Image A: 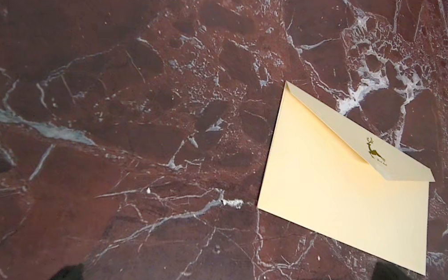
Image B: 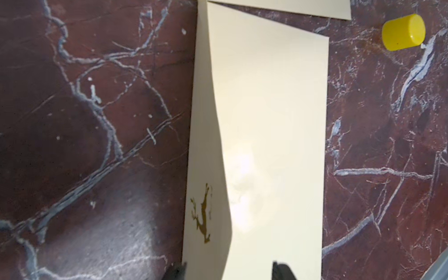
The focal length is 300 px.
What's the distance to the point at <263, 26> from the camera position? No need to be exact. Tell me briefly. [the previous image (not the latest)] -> Looks like 268 millimeters.
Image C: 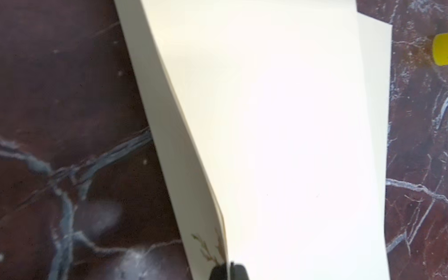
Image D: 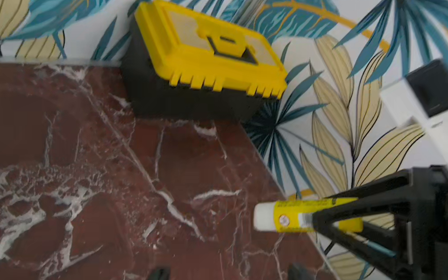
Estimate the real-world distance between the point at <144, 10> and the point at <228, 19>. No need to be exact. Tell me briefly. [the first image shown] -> That's roughly 73 millimeters.
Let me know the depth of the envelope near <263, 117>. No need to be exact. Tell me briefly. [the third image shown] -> That's 146 millimeters.
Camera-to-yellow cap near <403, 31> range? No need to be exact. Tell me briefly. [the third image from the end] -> Depth: 245 millimeters.
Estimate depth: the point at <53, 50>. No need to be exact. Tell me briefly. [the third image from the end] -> 138 millimeters or so.
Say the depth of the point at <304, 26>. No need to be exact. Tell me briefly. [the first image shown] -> I'd say 292 millimeters.
